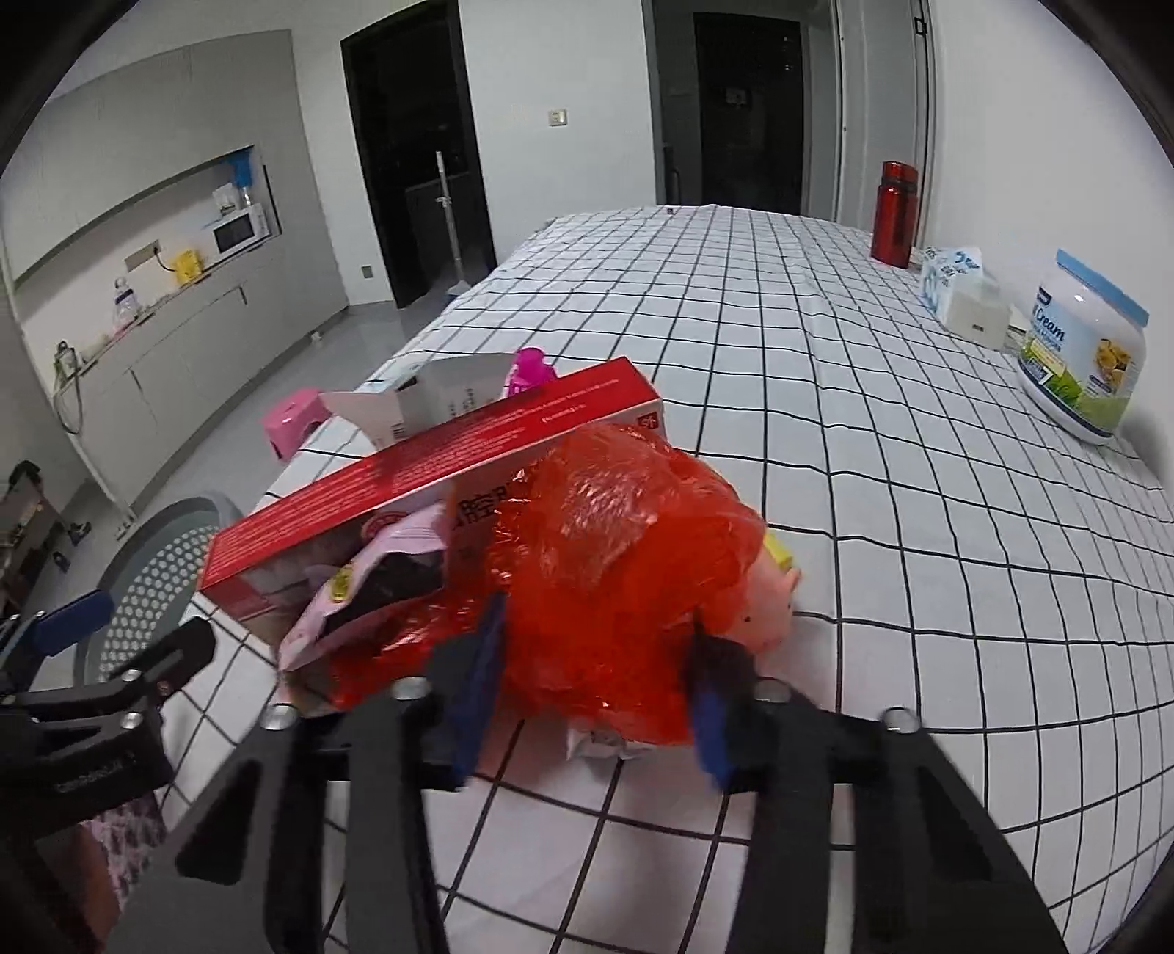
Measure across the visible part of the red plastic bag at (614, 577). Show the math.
True size ≈ 6.9 cm
Edge pixels: (494, 533), (733, 621)
Apparent size = √((733 − 494)² + (621 − 533)²) = 255 px
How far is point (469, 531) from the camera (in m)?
0.151
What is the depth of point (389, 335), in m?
2.325
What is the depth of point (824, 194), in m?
2.212
